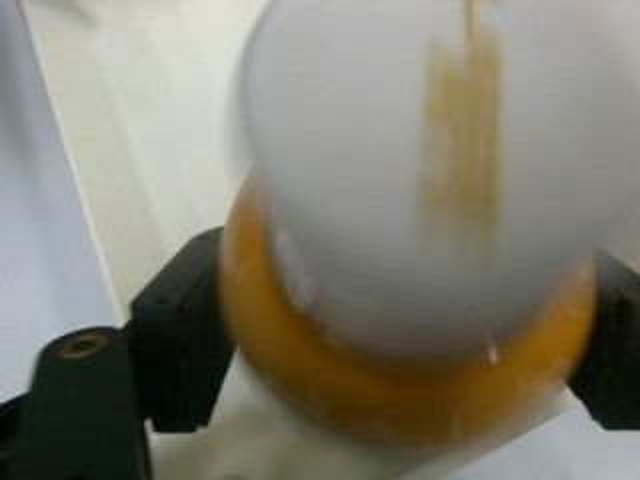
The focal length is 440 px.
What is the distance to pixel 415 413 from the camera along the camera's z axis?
60 mm

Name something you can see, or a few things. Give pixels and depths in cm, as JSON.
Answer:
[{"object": "bottle", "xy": [407, 381], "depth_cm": 6.1}]

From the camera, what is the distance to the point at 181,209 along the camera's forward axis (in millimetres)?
214

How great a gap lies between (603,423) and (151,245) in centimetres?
18.5

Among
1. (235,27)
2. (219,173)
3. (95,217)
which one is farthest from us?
(235,27)

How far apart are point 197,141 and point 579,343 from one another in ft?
0.659

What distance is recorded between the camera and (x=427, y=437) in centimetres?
6.0

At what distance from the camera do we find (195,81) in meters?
0.237

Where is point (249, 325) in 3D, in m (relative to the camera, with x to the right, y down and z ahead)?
(-0.011, 0.013, 0.069)

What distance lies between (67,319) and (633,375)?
214 mm

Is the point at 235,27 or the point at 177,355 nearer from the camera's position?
the point at 177,355

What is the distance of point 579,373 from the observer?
0.076 metres

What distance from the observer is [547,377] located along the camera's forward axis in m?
0.063

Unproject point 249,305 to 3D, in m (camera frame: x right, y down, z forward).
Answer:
(-0.011, 0.010, 0.070)

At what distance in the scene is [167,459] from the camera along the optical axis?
17.2 cm

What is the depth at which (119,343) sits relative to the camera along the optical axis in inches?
2.69

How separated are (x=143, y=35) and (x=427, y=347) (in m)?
0.249
